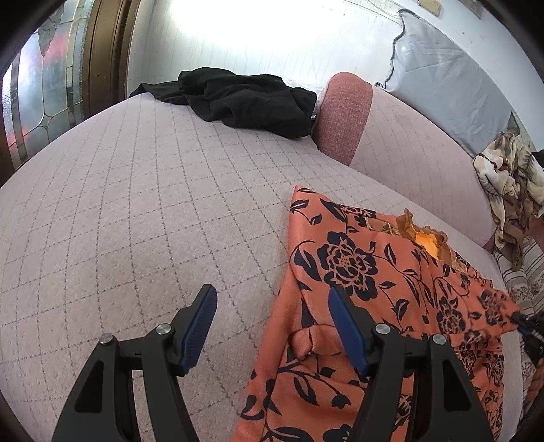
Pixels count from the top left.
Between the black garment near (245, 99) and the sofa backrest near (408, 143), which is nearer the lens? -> black garment
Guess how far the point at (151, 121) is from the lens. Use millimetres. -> 313
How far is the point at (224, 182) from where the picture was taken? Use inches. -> 9.9
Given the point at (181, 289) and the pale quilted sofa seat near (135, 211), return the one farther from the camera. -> pale quilted sofa seat near (135, 211)
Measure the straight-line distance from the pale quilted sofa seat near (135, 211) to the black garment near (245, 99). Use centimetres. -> 28.1
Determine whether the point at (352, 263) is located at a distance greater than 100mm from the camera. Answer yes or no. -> Yes
